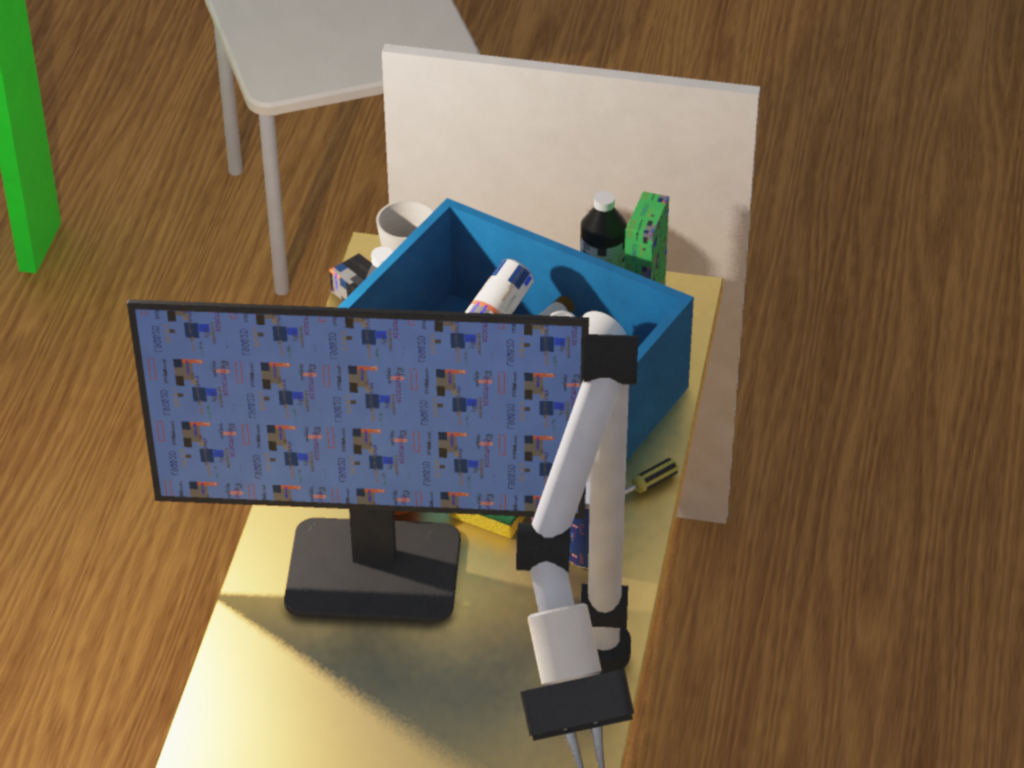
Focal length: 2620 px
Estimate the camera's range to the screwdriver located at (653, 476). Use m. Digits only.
3.5

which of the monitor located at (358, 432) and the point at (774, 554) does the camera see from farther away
point at (774, 554)

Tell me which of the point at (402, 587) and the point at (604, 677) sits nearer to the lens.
point at (604, 677)

